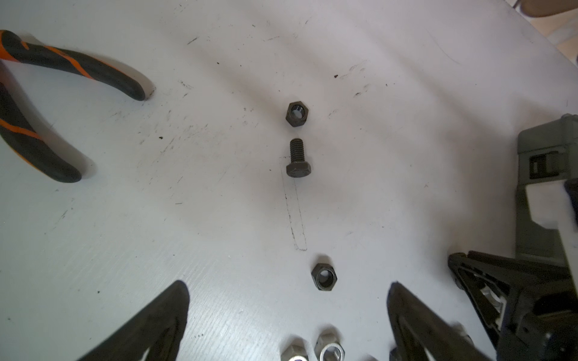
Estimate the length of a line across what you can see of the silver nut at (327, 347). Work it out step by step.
Physical size ≈ 2.4 cm
Opposite edges: (314, 347), (341, 347)
Apparent size = 341 − 314 = 27 px
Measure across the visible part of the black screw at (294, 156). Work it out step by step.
Physical size ≈ 3.4 cm
Opposite edges: (290, 142), (300, 177)
Apparent size = √((300 − 290)² + (177 − 142)²) = 36 px
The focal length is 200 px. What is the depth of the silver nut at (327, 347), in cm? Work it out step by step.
Distance = focal length × physical size ÷ apparent size = 200 × 2.4 ÷ 27 = 17.8 cm
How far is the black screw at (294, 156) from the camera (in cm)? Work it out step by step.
Distance = focal length × physical size ÷ apparent size = 200 × 3.4 ÷ 36 = 18.9 cm
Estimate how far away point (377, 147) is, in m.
0.228
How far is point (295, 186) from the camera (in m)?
0.204
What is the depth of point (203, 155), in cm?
19.1
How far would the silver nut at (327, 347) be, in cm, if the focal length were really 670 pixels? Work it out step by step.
Distance = focal length × physical size ÷ apparent size = 670 × 2.4 ÷ 27 = 59.6 cm
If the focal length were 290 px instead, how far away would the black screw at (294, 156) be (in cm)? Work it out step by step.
Distance = focal length × physical size ÷ apparent size = 290 × 3.4 ÷ 36 = 27.4 cm
